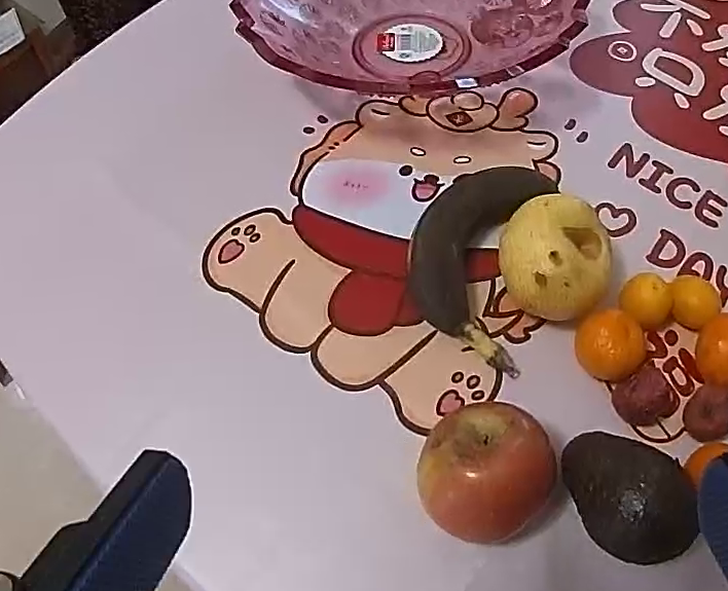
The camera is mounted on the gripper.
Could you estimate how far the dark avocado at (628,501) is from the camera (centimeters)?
About 26.5 cm.
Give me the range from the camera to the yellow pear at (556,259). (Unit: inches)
12.7 in.
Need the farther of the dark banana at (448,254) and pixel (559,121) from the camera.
Pixel (559,121) sits farther back.
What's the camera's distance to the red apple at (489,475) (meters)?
Maybe 0.271 m.
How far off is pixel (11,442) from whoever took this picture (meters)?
Somewhere near 1.158 m.
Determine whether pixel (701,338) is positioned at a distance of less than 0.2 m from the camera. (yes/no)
No
